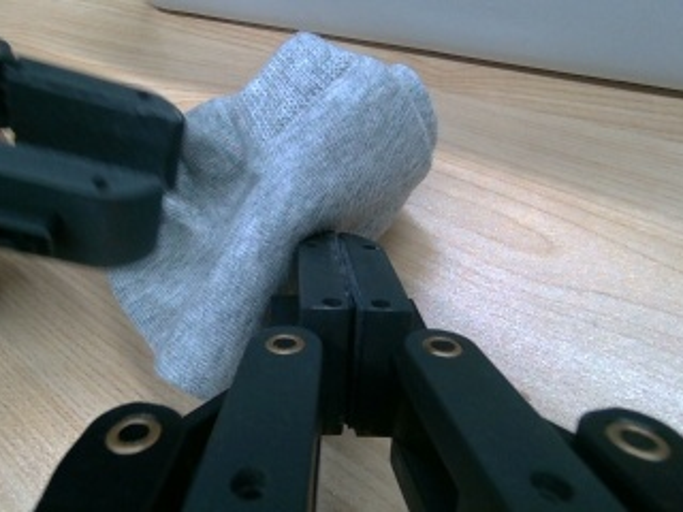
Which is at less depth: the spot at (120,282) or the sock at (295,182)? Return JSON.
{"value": "sock at (295,182)"}
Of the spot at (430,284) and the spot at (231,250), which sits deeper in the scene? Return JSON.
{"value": "spot at (430,284)"}
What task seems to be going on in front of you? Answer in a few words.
Grasping or handling a grey fabric item
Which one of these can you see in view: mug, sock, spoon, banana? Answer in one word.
Sock
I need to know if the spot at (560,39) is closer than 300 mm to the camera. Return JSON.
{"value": true}
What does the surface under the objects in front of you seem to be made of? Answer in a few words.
Light wood or wood-effect laminate
